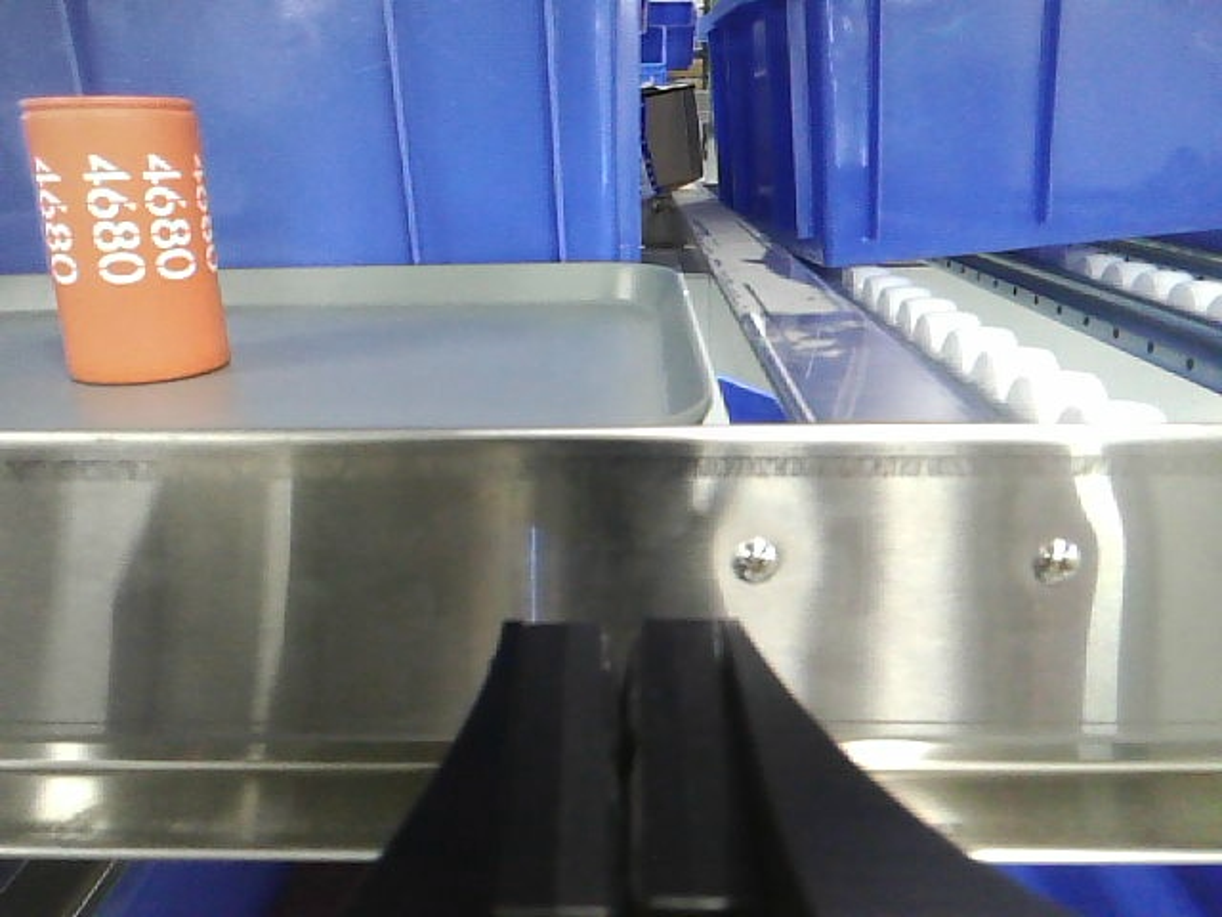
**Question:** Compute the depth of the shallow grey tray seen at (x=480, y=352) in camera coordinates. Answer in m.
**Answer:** about 0.328 metres

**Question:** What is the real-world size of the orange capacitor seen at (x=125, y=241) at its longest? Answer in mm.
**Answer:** about 80 millimetres

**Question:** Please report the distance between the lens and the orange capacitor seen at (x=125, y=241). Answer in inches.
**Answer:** about 10.4 inches

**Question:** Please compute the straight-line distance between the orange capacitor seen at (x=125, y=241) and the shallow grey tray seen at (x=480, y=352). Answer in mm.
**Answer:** about 113 millimetres

